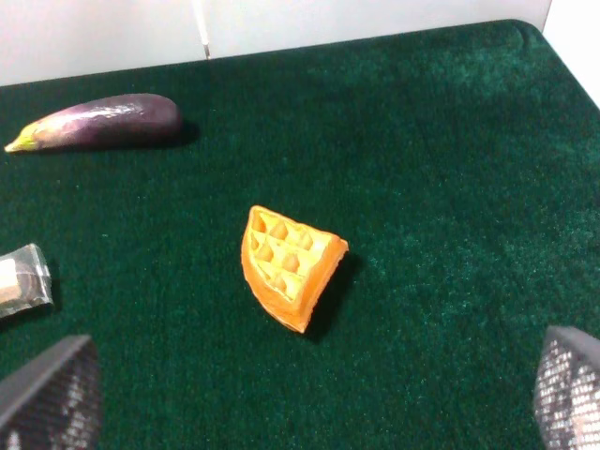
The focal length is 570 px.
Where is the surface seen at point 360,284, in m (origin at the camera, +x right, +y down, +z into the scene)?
(0.046, 0.047, 0.452)

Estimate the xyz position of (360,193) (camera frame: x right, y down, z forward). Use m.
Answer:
(0.053, -0.029, 0.516)

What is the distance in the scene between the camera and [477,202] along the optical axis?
0.503m

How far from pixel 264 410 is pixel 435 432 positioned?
0.114 meters

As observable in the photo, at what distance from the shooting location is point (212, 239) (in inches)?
19.25

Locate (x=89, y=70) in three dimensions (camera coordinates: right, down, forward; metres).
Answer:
(-0.251, -0.183, 0.680)

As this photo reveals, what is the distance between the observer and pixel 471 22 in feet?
2.263

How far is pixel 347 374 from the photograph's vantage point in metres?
0.404

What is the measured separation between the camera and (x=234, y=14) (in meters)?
0.651

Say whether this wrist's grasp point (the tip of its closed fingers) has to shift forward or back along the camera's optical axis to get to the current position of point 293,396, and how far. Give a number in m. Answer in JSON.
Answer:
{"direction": "forward", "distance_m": 0.276}

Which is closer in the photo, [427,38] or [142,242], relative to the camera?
[142,242]

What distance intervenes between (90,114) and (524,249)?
1.347 feet

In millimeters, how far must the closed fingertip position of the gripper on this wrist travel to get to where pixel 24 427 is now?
55

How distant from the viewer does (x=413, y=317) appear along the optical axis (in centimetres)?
43.2

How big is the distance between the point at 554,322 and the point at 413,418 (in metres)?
0.132

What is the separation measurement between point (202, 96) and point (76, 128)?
5.32 inches

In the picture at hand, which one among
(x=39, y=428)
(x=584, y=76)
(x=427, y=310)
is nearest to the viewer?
(x=39, y=428)

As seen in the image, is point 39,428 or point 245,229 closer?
point 39,428

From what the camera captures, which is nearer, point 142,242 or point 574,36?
point 142,242

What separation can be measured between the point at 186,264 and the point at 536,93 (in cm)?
39.8

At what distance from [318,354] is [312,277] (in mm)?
56

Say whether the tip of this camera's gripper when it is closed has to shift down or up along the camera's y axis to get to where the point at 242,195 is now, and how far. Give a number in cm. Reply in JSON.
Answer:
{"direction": "up", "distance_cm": 5.8}

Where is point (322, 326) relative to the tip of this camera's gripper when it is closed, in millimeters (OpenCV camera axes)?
(13, 46, 309)

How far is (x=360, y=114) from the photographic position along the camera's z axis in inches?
23.10

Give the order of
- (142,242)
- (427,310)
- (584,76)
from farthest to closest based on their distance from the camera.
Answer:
(584,76)
(142,242)
(427,310)

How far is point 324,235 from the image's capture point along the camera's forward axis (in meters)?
0.439

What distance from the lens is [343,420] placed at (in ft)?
1.260
